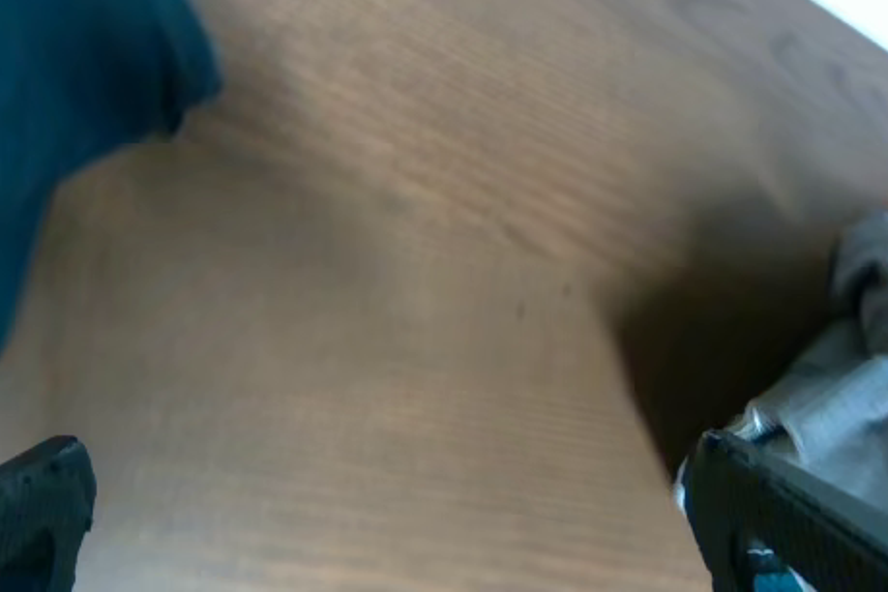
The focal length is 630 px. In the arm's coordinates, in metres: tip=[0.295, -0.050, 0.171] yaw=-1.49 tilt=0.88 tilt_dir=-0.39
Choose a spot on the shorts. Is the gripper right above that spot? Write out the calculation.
Shorts: pixel (871, 401)
Going straight down, the gripper lands at: (163, 445)
Error right in the picture ≈ 0.314 m
Error up in the picture ≈ 0.024 m
Picture right, in the arm's axes = (cos(yaw), sin(yaw)) = (cos(-1.49), sin(-1.49)) = (0.081, -0.997)
Picture up, in the arm's axes = (-sin(yaw), cos(yaw)) = (0.997, 0.081)
Move = error right × picture right + error up × picture up = 0.314 × (0.081, -0.997) + 0.024 × (0.997, 0.081) = (0.049, -0.311) m
New position = tip + move = (0.295, -0.050) + (0.049, -0.311) = (0.344, -0.361) m
Length of the move = √(0.049² + (-0.311)²) = 0.315 m
Lined up (within 0.02 m)? 0.315 ≥ 0.02, so no
